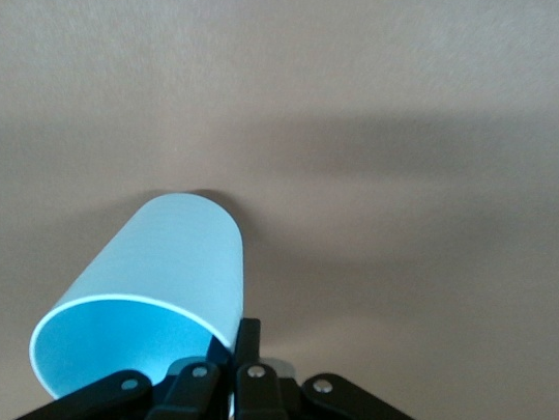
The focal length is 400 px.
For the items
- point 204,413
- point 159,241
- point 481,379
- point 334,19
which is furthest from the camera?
point 481,379

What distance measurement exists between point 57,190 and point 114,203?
3.1cm

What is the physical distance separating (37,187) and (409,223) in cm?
20.1

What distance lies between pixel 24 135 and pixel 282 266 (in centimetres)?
15.2

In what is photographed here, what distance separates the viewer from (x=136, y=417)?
0.107 metres

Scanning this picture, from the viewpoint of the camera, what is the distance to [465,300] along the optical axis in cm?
23.9

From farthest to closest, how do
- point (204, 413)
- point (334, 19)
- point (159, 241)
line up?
point (334, 19)
point (159, 241)
point (204, 413)

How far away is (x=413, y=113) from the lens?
0.205m

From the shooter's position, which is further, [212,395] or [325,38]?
[325,38]

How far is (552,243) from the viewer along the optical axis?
9.09 inches

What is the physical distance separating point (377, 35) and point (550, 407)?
0.842ft

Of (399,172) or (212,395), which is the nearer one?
(212,395)

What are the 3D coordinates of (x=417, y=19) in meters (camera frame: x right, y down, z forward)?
(0.066, -0.091, 0.192)

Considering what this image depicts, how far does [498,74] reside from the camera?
20.1 centimetres

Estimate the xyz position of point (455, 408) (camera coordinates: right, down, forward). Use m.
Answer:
(0.114, 0.127, 0.263)

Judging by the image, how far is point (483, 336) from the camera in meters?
0.247

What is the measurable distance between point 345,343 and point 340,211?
0.084 metres

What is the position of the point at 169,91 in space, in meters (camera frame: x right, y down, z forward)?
(-0.055, -0.059, 0.196)

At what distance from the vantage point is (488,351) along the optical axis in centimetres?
25.1

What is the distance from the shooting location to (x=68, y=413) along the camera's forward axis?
0.099m

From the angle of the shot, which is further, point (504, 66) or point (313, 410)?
point (504, 66)

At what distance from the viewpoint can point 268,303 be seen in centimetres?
23.3

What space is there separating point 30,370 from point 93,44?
0.197 m
